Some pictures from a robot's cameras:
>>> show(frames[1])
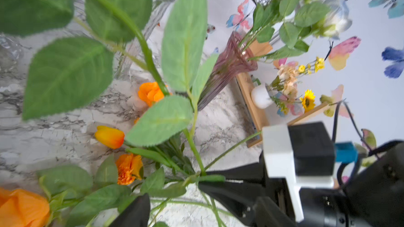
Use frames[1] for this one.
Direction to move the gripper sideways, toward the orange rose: left.
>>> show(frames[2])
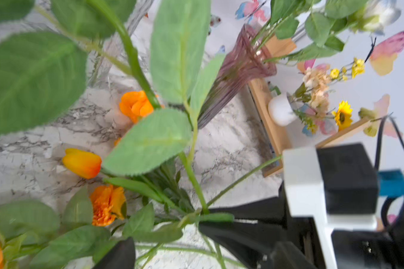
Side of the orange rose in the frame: left.
